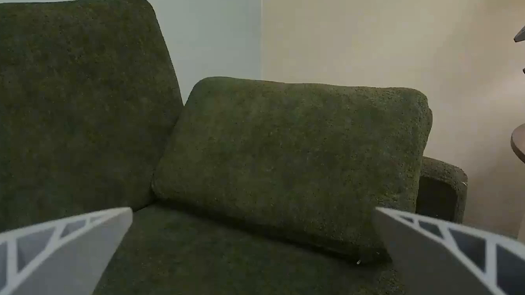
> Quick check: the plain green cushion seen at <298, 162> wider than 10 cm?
Yep
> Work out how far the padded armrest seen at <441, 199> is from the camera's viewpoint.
62.1 cm
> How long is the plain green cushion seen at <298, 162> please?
45.3 cm
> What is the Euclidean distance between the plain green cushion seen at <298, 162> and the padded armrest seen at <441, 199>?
25.7 cm
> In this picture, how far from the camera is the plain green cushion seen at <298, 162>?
59.4 cm
